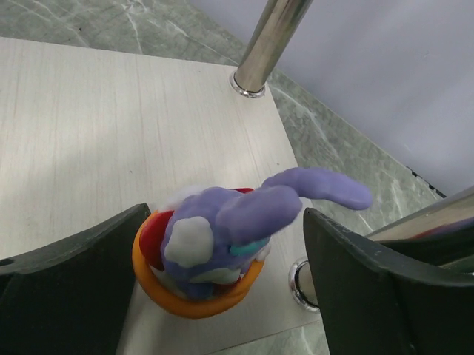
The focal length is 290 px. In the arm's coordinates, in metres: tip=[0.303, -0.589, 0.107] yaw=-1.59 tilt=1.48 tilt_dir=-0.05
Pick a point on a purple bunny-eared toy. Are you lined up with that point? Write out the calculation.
Purple bunny-eared toy: pixel (221, 228)
Spot straight below the gripper: (213, 228)
Offset right in the image ≈ -0.016 m (measured in the arm's xy plane; from this camera angle, the point appears right of the landing spot)
Offset up in the image ≈ -0.032 m
Image right, in the arm's axes = (cos(yaw), sin(yaw)) = (cos(-1.59), sin(-1.59)) = (-0.019, -1.000)
Image up, in the arm's axes = (-sin(yaw), cos(yaw)) = (1.000, -0.019)
Move = offset right × image right + offset up × image up = -0.016 × (-0.019, -1.000) + (-0.032) × (1.000, -0.019) = (-0.032, 0.017) m
Goal = tip + move = (0.303, -0.589) + (-0.032, 0.017) = (0.271, -0.572) m
Distance to move = √((-0.032)² + 0.017²) = 0.036 m
Lined up (within 0.02 m)? 0.036 ≥ 0.02, so no
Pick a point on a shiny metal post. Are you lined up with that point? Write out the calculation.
Shiny metal post: pixel (282, 15)
Spot straight below the gripper: (213, 228)
Offset right in the image ≈ 0.016 m
Offset up in the image ≈ 0.118 m
Image right, in the arm's axes = (cos(yaw), sin(yaw)) = (cos(-1.59), sin(-1.59)) = (-0.019, -1.000)
Image up, in the arm's axes = (-sin(yaw), cos(yaw)) = (1.000, -0.019)
Move = offset right × image right + offset up × image up = 0.016 × (-0.019, -1.000) + 0.118 × (1.000, -0.019) = (0.118, -0.018) m
Goal = tip + move = (0.303, -0.589) + (0.118, -0.018) = (0.421, -0.607) m
Distance to move = √(0.118² + (-0.018)²) = 0.119 m
Lined up (within 0.02 m)? 0.119 ≥ 0.02, so no
